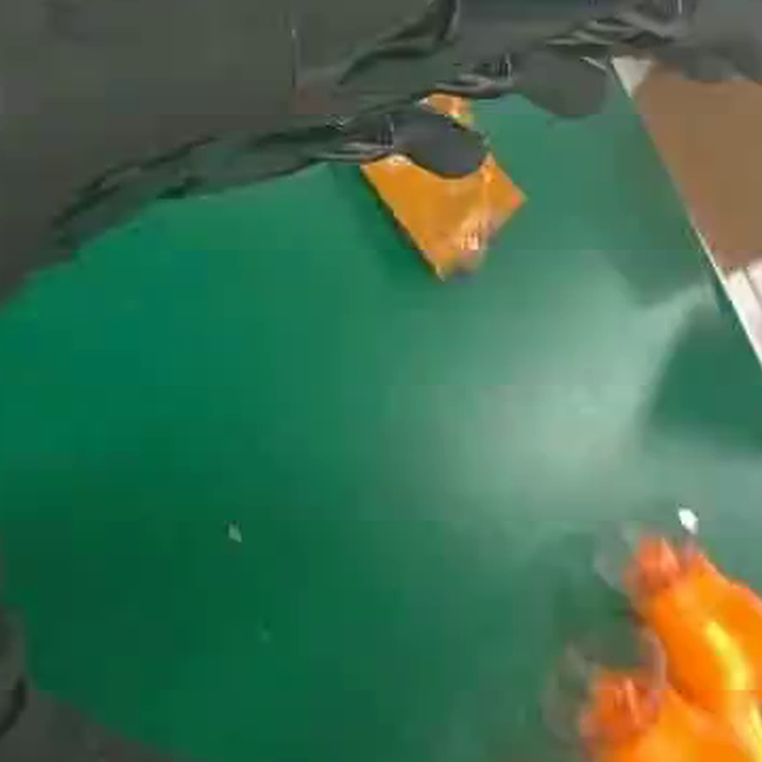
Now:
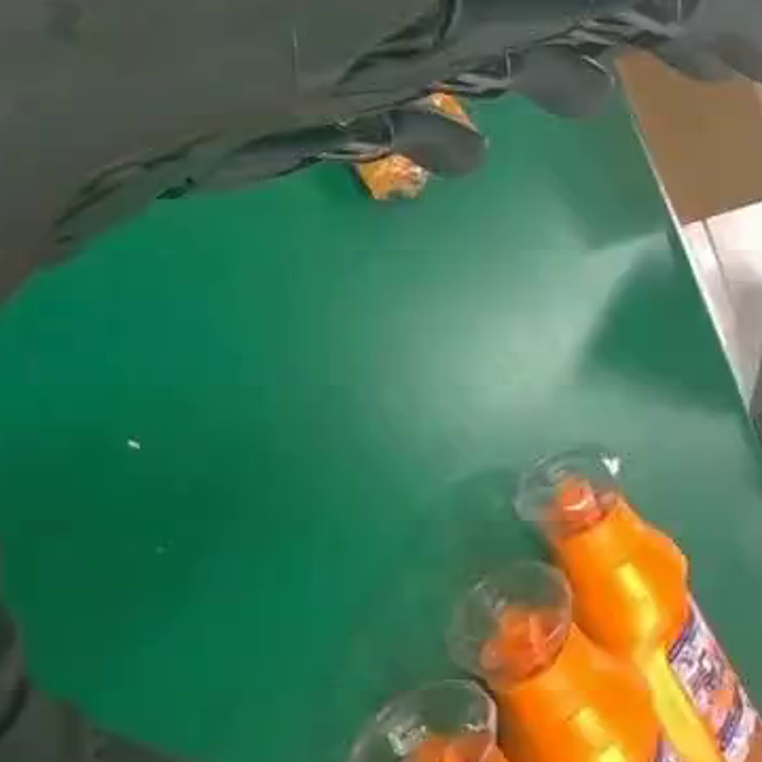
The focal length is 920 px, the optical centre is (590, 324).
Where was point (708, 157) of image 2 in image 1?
[745, 205]
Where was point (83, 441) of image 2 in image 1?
[185, 530]
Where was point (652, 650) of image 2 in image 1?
[747, 707]
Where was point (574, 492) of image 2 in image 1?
[654, 550]
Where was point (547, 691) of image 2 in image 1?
[648, 755]
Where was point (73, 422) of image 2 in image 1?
[174, 512]
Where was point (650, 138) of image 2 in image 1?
[686, 192]
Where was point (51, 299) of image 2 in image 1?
[147, 393]
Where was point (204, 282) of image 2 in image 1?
[285, 366]
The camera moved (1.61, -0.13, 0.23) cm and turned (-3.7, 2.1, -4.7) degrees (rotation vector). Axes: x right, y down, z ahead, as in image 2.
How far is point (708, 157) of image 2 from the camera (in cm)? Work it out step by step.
Match in image 1: (745, 205)
Lens distortion: small
Without the rotation = (745, 205) rotated by (3.7, -2.1, 4.7) degrees = (724, 157)
Disparity in x = 724 - 708 = 16 px
Pixels from centre = 724 - 590 = 134 px
Depth = (focal length * move right - pixels from centre * move ahead) / disparity = (920 * 1.61 - 134 * 0.23) / 16 = (1481.2 - 30.82) / 16 = 1450.38 / 16 = 90.6 cm
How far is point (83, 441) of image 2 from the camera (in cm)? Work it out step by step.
Match in image 1: (185, 530)
Lens distortion: small
Without the rotation = (185, 530) rotated by (3.7, -2.1, 4.7) degrees = (136, 436)
Disparity in x = 136 - 83 = 53 px
Pixels from centre = 136 - 590 = -454 px
Depth = (focal length * move right - pixels from centre * move ahead) / disparity = (920 * 1.61 - (-454) * 0.23) / 53 = (1481.2 - (-104.42)) / 53 = 1585.62 / 53 = 29.9 cm
